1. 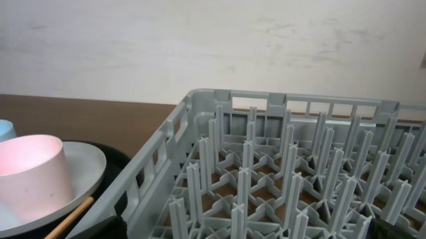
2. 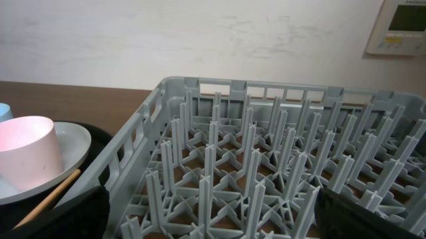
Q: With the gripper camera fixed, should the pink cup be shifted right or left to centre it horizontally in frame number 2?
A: right
